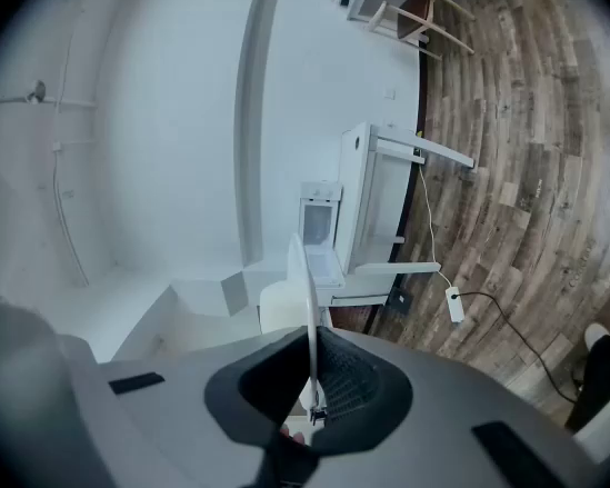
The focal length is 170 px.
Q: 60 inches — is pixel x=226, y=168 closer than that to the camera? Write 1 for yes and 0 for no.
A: 1
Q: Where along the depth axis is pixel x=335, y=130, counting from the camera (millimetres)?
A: 1078
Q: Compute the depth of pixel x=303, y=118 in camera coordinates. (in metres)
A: 1.040
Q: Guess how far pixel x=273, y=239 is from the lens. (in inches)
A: 56.5
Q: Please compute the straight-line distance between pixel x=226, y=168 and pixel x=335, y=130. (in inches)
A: 32.2
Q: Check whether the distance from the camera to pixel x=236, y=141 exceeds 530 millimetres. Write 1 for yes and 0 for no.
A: 1
